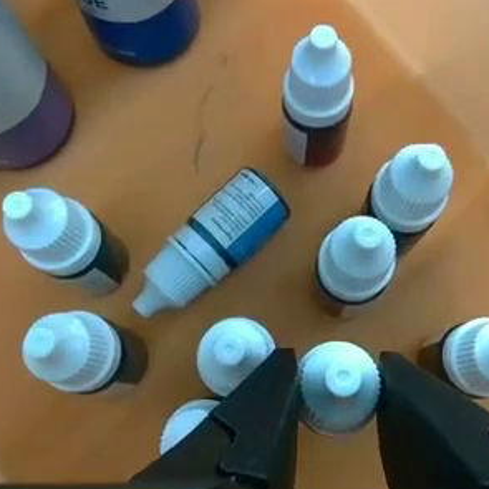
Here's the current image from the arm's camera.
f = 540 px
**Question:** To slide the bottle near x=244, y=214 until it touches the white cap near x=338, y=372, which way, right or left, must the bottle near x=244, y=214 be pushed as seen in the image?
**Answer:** right

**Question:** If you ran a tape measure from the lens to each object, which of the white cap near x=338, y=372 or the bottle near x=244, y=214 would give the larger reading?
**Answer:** the bottle

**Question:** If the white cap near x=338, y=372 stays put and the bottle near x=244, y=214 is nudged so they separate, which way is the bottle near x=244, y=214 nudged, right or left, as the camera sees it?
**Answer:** left

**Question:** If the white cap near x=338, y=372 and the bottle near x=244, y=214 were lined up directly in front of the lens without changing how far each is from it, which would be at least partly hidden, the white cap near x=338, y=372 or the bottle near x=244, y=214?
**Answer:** the bottle

